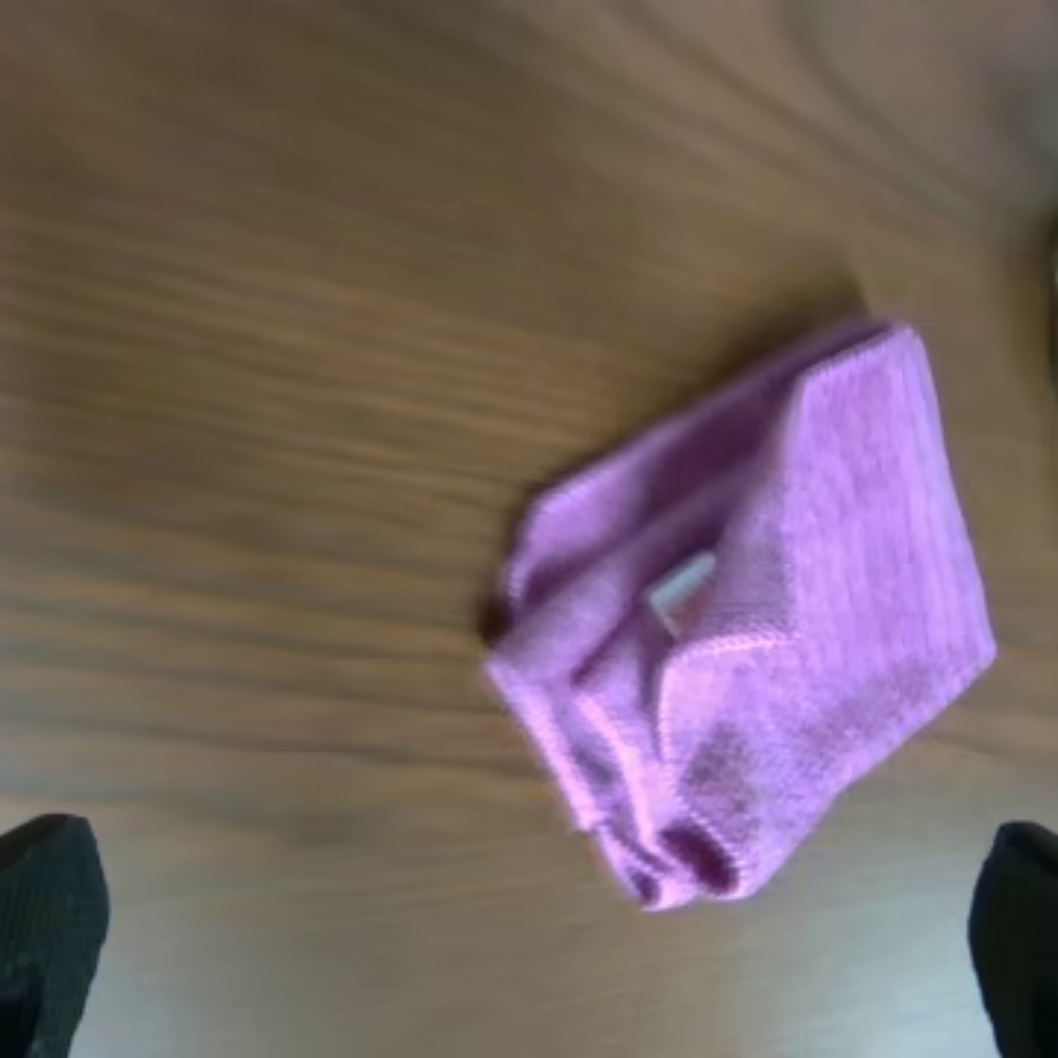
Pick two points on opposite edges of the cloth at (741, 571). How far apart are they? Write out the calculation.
Real size: about 12.1 cm
Opposite edges: (658, 428), (858, 774)
Size in pixels = sqrt((858 - 658)^2 + (774 - 428)^2) = 400 px
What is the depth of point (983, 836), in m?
0.373
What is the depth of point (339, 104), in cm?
22.8
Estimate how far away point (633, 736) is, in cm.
24.4
